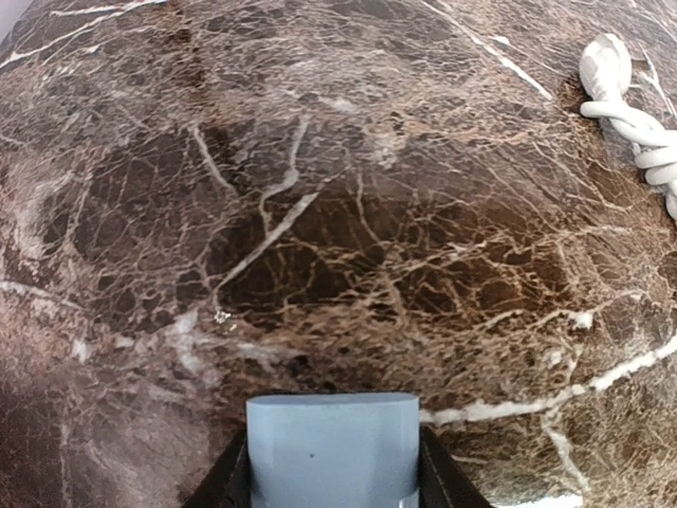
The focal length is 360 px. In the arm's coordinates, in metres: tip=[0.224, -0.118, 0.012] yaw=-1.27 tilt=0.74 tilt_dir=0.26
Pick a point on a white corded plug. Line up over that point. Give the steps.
White corded plug: pixel (605, 68)
Spot straight below the gripper: (338, 448)
Error right in the image: about 0.128 m
Error up in the image: about 0.142 m
Image right, in the arm's axes = (cos(yaw), sin(yaw)) = (cos(-1.27), sin(-1.27)) = (0.296, -0.955)
Image up, in the arm's axes = (-sin(yaw), cos(yaw)) = (0.955, 0.296)
Move = error right * image right + error up * image up = 0.128 * (0.296, -0.955) + 0.142 * (0.955, 0.296) = (0.173, -0.080) m
New position = tip + move = (0.224, -0.118) + (0.173, -0.080) = (0.397, -0.198) m
Distance to move = sqrt(0.173^2 + (-0.080)^2) = 0.191 m
Lined up already (within 0.02 m)? 0.191 >= 0.02, so no
